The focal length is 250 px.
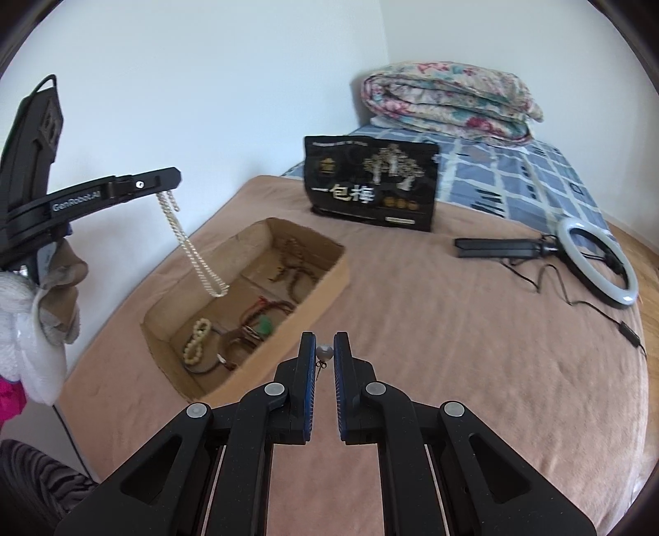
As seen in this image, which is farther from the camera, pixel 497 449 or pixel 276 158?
pixel 276 158

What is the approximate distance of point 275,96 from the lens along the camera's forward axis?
1.897 ft

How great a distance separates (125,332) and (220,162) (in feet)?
1.400

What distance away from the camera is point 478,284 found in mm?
315

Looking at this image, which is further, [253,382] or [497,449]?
[253,382]

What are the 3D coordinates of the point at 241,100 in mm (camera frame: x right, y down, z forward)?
(-204, -431, 499)

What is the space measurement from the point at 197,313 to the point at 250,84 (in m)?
0.562

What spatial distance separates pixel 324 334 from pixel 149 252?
414mm

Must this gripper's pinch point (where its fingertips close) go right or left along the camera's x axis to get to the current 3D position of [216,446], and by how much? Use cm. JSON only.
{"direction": "left", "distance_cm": 3.6}

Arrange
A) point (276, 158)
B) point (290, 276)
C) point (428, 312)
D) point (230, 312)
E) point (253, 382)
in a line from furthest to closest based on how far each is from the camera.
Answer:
1. point (276, 158)
2. point (290, 276)
3. point (230, 312)
4. point (428, 312)
5. point (253, 382)

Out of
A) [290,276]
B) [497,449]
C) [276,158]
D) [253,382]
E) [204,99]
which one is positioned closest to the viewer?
[497,449]

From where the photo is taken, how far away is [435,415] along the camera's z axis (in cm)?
6.7

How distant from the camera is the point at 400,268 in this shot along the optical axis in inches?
14.13

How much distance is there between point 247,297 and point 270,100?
55.8cm

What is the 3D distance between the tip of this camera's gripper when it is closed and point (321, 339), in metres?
0.174

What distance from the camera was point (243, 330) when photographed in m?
0.313

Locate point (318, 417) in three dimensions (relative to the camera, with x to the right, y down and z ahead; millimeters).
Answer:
(-5, 146, 232)

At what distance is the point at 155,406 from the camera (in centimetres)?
25.0

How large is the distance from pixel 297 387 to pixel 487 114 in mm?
1069

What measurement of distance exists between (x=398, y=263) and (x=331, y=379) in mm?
197

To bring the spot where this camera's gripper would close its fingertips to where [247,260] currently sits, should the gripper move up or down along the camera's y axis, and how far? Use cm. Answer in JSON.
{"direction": "up", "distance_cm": 5.8}

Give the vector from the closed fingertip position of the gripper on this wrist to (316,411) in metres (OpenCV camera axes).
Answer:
(-0.010, 0.105, 0.108)

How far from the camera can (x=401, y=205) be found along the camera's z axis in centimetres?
38.9

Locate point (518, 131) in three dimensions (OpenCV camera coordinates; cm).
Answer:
(73.7, -54.2, 63.4)

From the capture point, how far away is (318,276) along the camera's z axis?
0.364 m

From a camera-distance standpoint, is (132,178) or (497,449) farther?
(132,178)

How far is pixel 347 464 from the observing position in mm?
192
